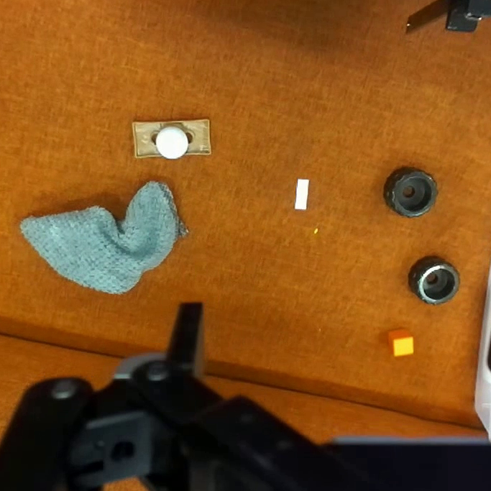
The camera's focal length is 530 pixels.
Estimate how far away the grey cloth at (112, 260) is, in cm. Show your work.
Physical span ≈ 10.6 cm
Edges: (96, 206), (122, 294)
Apparent span = √((122 − 96)² + (294 − 206)²) = 92 px
Distance = focal length × physical span / apparent span = 530 × 10.6 / 92 = 61.1 cm
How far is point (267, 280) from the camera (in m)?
0.697
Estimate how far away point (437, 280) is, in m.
0.692
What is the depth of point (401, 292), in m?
0.715
